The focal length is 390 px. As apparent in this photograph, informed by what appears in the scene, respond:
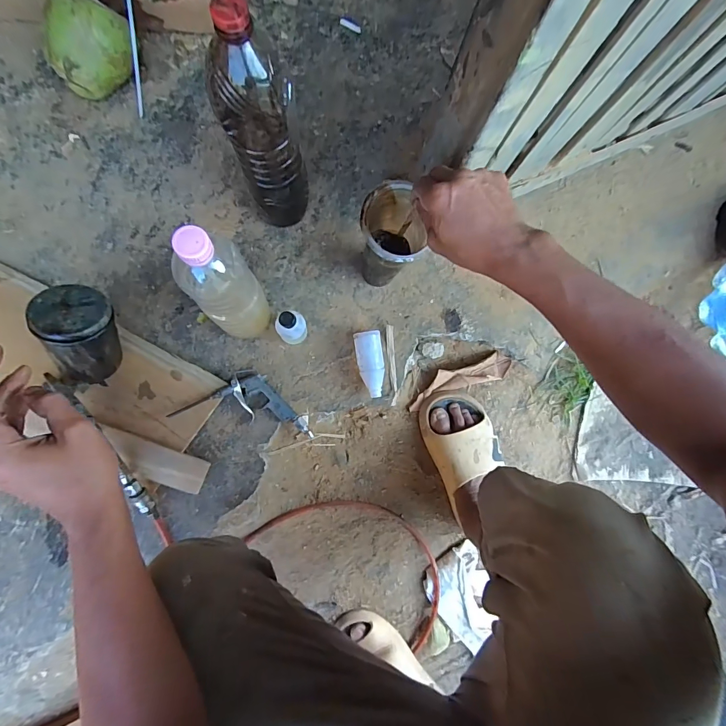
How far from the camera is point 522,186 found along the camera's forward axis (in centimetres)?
54.8

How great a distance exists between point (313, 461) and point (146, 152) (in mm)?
552

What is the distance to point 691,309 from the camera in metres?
0.768

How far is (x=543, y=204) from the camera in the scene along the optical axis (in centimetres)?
67.4

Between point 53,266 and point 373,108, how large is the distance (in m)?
0.562

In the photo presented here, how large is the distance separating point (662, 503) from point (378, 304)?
0.678 metres

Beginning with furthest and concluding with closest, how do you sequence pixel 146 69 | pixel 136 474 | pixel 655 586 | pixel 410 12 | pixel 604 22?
pixel 410 12 → pixel 146 69 → pixel 136 474 → pixel 604 22 → pixel 655 586

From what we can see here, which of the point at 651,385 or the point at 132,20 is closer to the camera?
the point at 651,385

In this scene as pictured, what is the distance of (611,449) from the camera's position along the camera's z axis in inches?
29.14

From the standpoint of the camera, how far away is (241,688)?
0.343m

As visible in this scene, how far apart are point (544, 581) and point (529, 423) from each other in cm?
50.3

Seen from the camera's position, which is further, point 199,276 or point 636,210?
point 636,210

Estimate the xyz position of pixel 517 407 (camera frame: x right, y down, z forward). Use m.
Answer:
(0.276, 0.080, 0.699)

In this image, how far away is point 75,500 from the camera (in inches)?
12.23

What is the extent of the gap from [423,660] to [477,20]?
887 millimetres

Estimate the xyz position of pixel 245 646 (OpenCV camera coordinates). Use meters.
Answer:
(-0.108, 0.261, 0.360)

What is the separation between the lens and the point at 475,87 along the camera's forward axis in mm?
354

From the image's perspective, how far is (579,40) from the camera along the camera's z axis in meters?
0.301

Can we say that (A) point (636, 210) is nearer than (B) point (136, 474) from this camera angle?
No

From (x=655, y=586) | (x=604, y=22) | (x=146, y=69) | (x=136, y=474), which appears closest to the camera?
(x=655, y=586)

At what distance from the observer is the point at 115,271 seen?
59.3 cm

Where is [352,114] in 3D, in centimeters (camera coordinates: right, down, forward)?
(-1.8, -41.7, 65.5)

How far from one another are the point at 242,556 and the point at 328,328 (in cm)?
33.6
